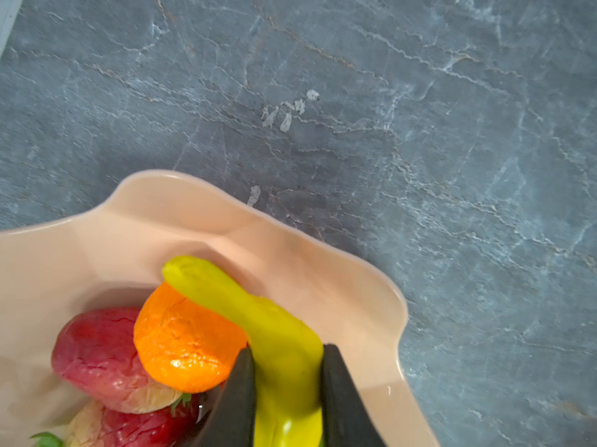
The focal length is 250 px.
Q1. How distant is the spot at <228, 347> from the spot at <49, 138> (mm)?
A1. About 166 mm.

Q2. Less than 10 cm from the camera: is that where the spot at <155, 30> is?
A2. No.

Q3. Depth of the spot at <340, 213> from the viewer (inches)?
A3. About 6.6 in.

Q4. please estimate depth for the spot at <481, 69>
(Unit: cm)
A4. About 15.3 cm.

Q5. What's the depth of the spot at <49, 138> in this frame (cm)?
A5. About 14.9 cm.

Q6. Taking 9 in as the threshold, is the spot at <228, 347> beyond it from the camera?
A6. No.

